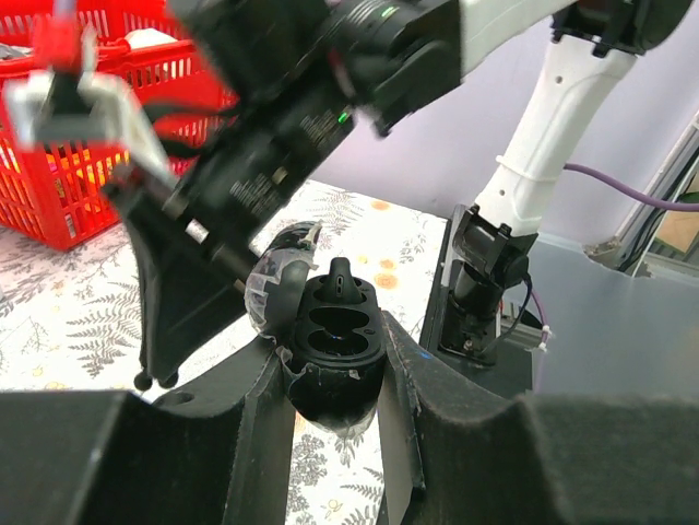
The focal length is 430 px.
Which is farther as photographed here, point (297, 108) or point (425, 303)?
point (425, 303)

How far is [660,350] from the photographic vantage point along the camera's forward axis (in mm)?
585

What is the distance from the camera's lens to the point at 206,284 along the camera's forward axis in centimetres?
25.6

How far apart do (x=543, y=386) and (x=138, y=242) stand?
0.470 m

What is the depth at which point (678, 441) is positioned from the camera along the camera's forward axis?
3.1cm

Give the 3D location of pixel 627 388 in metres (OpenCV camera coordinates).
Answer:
(0.351, 0.150, 0.519)

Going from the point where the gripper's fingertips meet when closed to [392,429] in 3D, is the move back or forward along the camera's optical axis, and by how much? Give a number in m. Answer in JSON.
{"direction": "back", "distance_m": 0.065}

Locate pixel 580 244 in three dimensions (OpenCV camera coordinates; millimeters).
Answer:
(439, -40, 780)

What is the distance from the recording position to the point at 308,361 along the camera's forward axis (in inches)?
3.84

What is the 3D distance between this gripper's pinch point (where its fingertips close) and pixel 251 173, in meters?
0.123

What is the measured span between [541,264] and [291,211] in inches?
16.84

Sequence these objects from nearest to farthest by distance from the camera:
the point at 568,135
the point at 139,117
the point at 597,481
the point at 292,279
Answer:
the point at 597,481 < the point at 292,279 < the point at 139,117 < the point at 568,135

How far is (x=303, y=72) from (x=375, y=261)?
1.402 feet

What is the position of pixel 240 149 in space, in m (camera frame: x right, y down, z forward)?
(-0.056, -0.065, 0.239)

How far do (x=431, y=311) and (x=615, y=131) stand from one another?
0.425m

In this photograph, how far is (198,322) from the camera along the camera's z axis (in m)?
0.267

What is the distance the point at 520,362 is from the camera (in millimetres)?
523

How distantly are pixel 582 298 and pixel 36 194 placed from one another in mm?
751

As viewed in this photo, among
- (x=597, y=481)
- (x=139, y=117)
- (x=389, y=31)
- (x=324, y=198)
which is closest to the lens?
(x=597, y=481)

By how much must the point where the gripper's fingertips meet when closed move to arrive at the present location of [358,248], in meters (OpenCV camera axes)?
(0.029, -0.045, 0.514)

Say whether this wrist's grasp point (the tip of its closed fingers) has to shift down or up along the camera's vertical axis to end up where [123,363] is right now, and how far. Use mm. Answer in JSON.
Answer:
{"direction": "down", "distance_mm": 81}

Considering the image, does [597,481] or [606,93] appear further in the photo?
[606,93]

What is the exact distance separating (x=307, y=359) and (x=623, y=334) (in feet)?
2.142

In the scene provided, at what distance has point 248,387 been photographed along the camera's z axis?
81 mm

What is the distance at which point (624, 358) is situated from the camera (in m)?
0.562

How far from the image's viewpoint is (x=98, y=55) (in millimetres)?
456
